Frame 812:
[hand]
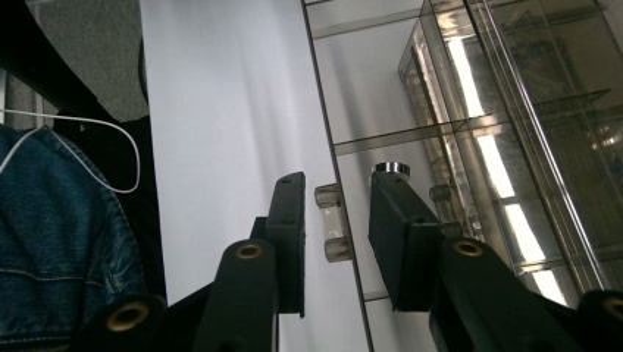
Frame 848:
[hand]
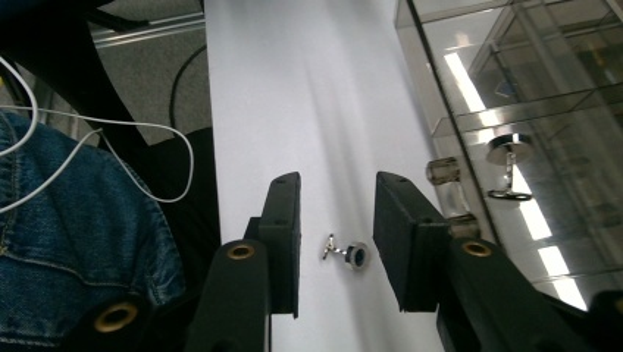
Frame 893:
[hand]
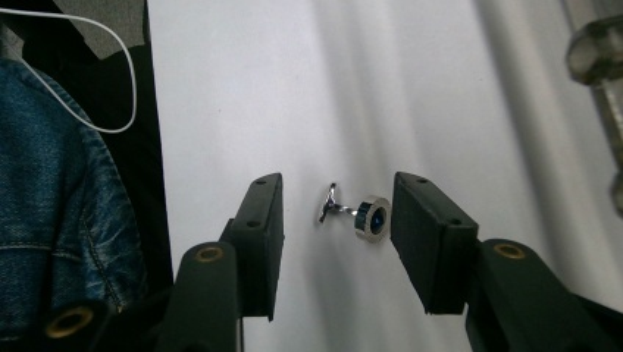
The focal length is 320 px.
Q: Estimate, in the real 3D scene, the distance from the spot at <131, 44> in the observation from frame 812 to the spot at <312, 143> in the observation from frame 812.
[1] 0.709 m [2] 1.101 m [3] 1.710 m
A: [2]
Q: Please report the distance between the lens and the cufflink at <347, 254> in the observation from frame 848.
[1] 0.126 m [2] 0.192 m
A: [2]
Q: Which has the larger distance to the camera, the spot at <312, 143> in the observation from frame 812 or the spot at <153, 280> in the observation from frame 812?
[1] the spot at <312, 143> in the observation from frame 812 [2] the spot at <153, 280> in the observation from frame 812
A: [2]
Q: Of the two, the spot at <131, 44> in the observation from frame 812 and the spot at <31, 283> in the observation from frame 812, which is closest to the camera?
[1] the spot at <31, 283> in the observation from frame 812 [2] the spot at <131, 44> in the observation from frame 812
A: [1]
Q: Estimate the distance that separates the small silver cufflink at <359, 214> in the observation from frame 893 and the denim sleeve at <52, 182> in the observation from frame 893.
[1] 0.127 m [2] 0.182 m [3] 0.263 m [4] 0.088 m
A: [2]
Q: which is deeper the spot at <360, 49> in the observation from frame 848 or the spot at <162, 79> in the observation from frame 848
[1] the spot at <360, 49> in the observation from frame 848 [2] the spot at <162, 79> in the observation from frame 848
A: [2]
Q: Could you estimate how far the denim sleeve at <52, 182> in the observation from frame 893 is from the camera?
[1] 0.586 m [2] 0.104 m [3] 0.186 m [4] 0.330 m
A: [3]
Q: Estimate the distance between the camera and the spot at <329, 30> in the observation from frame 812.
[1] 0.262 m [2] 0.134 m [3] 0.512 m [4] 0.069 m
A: [1]
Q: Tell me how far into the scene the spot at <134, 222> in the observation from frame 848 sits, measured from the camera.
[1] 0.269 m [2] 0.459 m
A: [1]
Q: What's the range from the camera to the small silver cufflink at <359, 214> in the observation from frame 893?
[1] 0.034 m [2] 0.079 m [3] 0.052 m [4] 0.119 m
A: [4]
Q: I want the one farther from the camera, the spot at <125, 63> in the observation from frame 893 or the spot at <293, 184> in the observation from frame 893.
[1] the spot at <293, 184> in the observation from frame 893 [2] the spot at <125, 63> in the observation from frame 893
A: [2]
